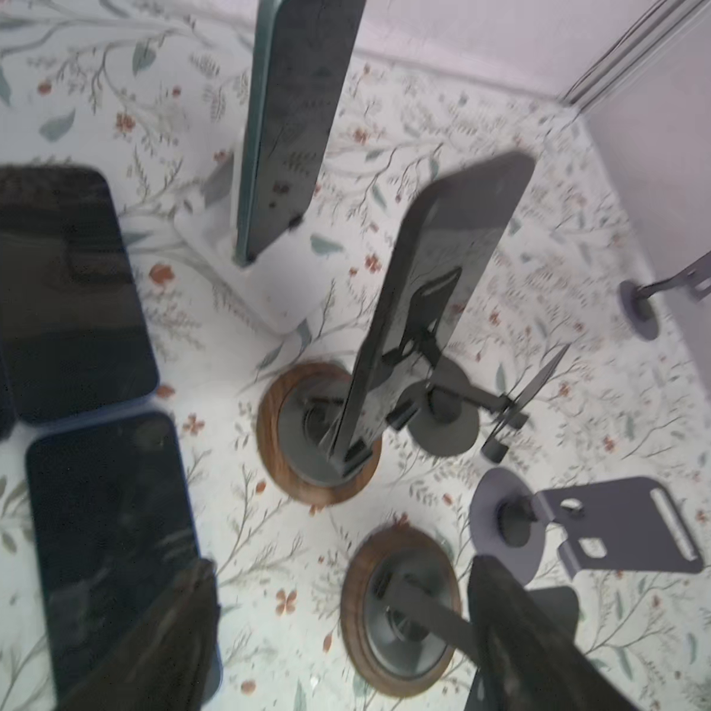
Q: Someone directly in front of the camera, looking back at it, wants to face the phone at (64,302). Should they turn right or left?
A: right
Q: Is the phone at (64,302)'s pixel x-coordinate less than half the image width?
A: yes
